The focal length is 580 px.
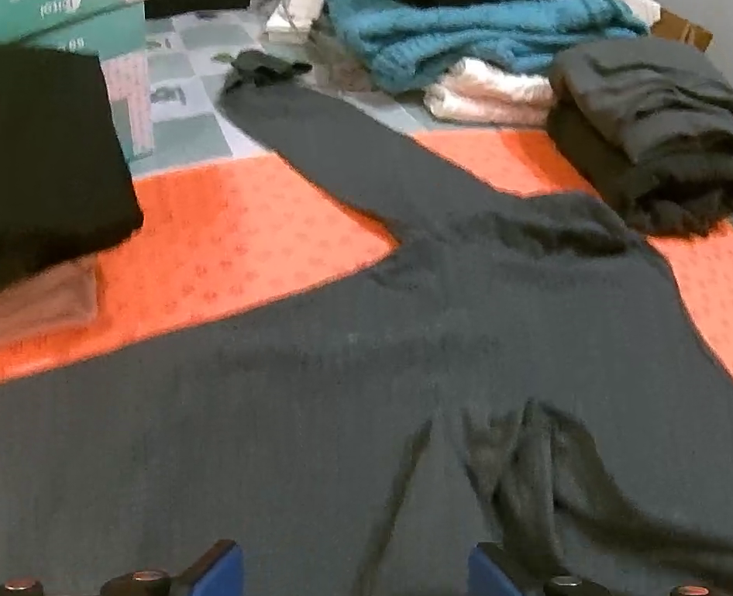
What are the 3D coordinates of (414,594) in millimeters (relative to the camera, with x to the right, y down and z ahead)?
(23, 135, 242)

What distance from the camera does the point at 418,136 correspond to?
56.9 centimetres

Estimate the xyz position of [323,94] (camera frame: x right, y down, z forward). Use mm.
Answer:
(-45, -225, 610)

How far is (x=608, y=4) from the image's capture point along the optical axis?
0.536 m

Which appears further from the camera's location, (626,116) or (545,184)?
(545,184)

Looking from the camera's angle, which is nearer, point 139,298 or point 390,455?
point 390,455

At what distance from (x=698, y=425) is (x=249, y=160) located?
41.9 cm

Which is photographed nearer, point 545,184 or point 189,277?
point 189,277

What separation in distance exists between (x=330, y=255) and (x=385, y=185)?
0.099 metres

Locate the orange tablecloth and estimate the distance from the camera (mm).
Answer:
(242, 236), 424 mm

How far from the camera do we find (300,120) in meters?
0.560

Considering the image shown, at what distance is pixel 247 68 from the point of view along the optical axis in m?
0.602

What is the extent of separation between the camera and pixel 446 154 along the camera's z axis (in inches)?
21.68

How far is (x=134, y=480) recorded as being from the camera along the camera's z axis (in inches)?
10.54

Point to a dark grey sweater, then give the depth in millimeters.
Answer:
[335, 369], 335 millimeters

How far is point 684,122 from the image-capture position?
1.472 feet

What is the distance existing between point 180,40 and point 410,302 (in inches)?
23.11

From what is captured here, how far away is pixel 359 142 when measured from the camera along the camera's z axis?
0.536 meters

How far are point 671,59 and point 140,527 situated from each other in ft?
2.025
